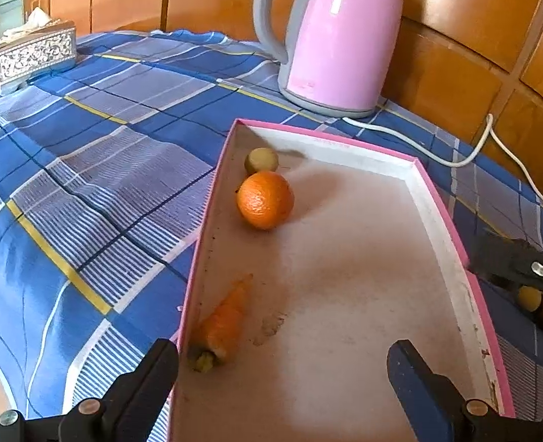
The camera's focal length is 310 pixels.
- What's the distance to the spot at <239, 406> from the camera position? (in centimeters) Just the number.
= 13.2
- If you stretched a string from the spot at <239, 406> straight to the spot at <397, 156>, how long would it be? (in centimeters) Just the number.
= 26.2
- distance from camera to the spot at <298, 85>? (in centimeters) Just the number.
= 37.4
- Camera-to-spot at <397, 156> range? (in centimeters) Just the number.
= 28.9
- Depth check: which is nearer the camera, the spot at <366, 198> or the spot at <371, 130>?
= spot at <366, 198>
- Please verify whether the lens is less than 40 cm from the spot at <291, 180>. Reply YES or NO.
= YES
